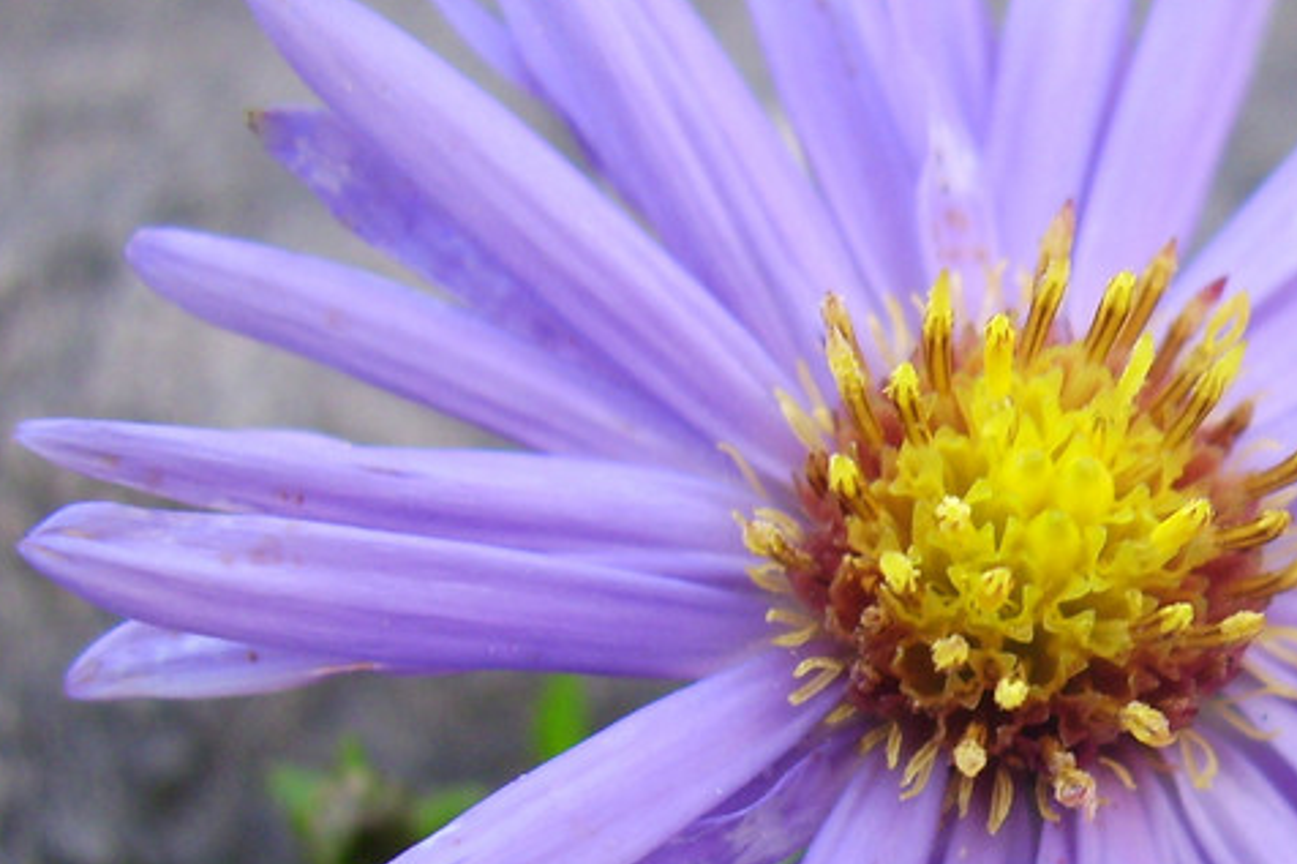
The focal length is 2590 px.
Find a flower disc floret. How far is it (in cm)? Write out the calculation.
Location: (1034, 538)
Edge pixels: (876, 739), (1235, 298)
Span in the image = √((1235 - 876)² + (739 - 298)²) = 569 px
Real span ≈ 1.1 cm
Distance from the camera = focal length · real span / span in the image = 2590 · 1.1 / 569 = 5.0 cm
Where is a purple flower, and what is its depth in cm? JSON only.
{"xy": [990, 625], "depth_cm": 4.8}
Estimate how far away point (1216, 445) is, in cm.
5.3
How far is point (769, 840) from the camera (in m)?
0.047
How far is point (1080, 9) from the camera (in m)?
0.054
